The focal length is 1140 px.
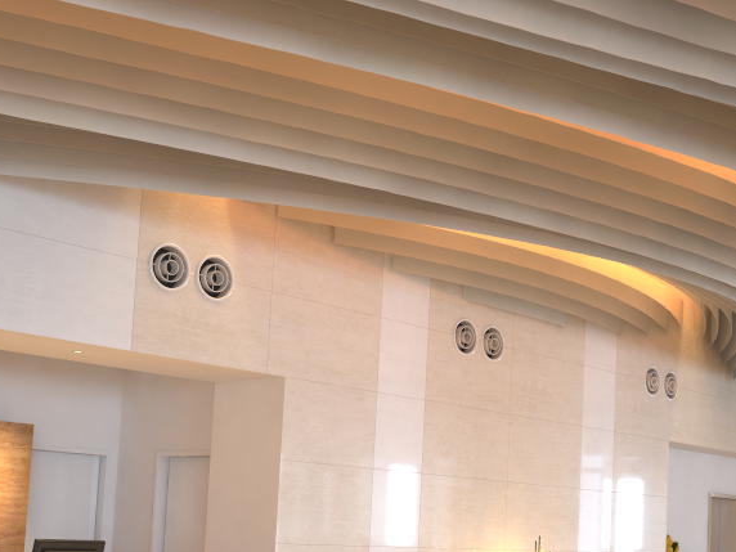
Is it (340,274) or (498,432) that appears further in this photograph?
(498,432)

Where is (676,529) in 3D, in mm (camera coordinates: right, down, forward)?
(3824, 3123, 13725)

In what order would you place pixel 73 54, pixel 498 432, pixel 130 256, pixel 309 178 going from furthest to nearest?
pixel 498 432 → pixel 130 256 → pixel 309 178 → pixel 73 54

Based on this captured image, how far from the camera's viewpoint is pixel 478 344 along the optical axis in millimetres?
10643

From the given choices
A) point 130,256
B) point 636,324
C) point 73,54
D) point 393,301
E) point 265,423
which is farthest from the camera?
point 636,324

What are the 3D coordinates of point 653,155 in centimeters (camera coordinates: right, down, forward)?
(187, -79, 754)

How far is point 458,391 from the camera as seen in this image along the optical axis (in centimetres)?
1037

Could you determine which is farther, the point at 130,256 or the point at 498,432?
the point at 498,432

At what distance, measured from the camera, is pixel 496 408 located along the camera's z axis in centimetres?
1072

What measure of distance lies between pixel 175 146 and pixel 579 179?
8.67 ft

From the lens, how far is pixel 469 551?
10225mm

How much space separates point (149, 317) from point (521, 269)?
12.4 ft

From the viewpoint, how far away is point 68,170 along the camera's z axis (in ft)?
23.9

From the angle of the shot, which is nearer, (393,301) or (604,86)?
(604,86)

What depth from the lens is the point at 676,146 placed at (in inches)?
238

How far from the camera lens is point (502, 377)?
10842 mm

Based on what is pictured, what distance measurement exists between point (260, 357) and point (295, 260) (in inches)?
34.0

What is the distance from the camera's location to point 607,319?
12015 millimetres

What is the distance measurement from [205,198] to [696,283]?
388cm

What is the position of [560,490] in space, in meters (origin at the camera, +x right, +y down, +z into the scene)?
(1.94, 2.16, 11.30)

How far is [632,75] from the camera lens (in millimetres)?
5150

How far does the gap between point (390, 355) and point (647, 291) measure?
10.4ft

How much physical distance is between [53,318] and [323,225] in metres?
2.57
